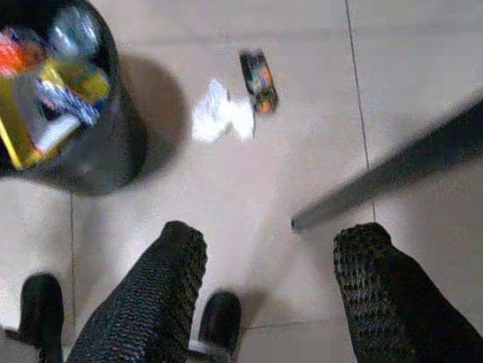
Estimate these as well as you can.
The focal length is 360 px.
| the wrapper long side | 112 mm |
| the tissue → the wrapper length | 93 mm |
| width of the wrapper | 49 mm |
